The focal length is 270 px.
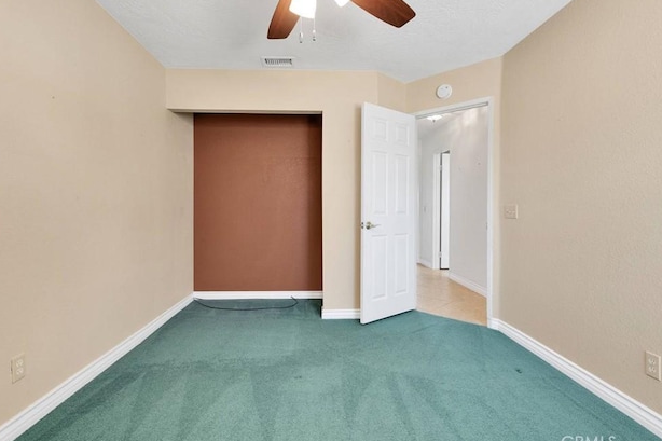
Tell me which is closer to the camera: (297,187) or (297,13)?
(297,13)

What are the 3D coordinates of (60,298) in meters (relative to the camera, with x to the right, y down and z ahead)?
(-1.57, 0.45, 1.61)

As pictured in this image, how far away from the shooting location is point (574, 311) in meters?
1.78

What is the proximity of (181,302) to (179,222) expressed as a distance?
887mm

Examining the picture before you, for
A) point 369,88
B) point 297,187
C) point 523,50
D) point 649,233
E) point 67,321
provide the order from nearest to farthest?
point 649,233
point 67,321
point 523,50
point 369,88
point 297,187

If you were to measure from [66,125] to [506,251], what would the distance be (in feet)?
10.9

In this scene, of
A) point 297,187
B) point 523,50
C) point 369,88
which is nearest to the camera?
point 523,50

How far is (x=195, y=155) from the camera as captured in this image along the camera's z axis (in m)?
3.32

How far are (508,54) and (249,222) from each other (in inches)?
123

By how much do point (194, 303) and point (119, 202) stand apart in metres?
1.58

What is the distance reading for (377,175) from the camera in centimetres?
266

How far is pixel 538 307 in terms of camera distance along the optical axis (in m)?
2.07

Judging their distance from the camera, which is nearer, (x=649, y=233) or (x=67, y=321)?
(x=649, y=233)

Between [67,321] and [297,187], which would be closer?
[67,321]

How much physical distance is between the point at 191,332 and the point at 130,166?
151 centimetres

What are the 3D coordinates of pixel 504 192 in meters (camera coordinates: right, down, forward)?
(1.55, -0.25, 2.41)

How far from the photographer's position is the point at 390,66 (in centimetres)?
264

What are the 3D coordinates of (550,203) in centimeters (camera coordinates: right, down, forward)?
(161, -13, 197)

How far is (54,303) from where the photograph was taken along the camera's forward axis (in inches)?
61.9

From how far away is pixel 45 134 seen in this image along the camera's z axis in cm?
153

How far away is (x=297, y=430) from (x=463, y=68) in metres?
3.15

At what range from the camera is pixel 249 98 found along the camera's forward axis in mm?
2751

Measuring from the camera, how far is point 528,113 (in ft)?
7.08
